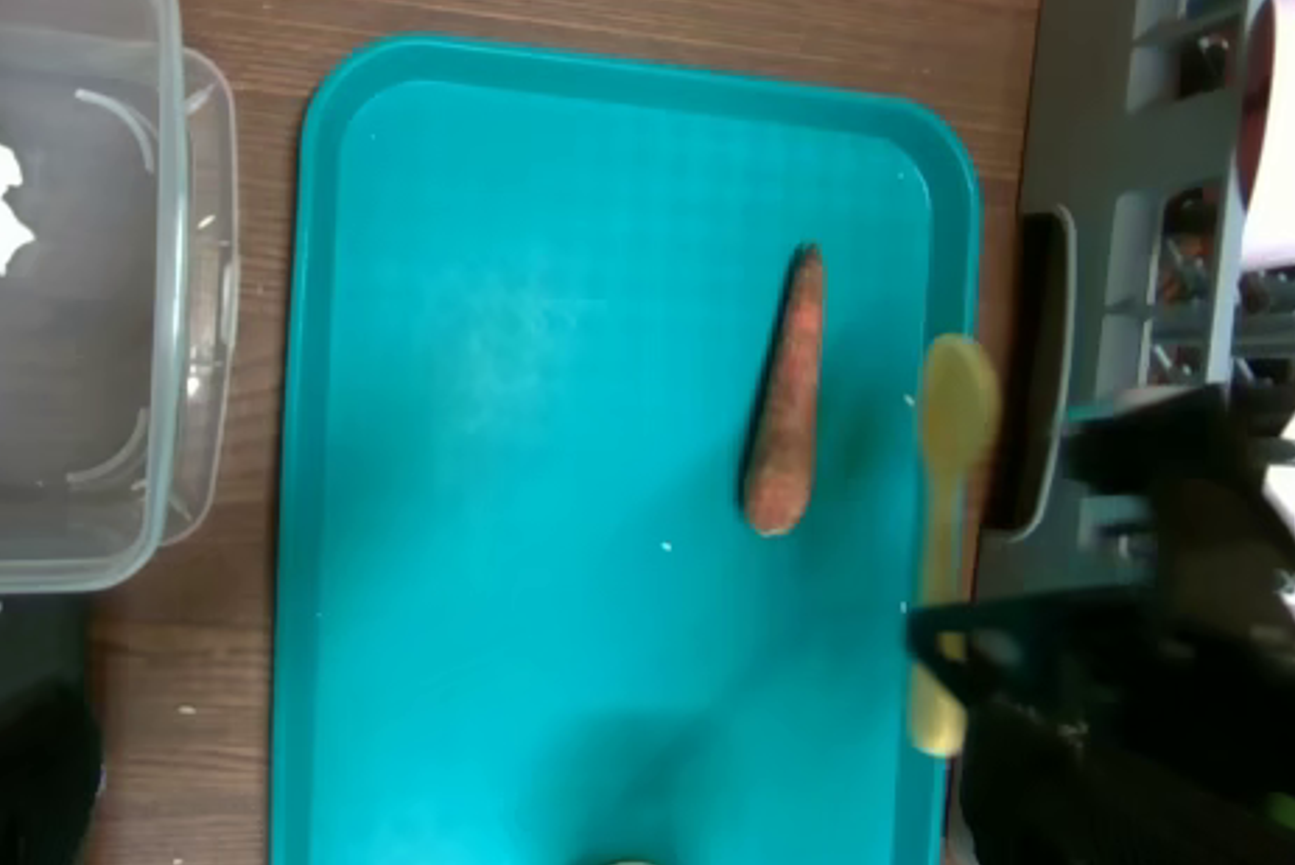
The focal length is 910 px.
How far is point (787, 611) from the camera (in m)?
0.414
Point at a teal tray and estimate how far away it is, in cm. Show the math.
Position in the image: (591, 676)
Edges: (284, 466), (918, 504)
Size in pixels = √((918 - 284)² + (504 - 466)²) = 635 px
True size ≈ 28.8 cm
Depth = focal length × true size / size in pixels = 910 × 28.8 / 635 = 41.3 cm
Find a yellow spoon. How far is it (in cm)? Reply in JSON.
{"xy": [957, 404], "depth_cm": 41.2}
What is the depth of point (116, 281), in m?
0.347
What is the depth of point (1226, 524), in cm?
24.9
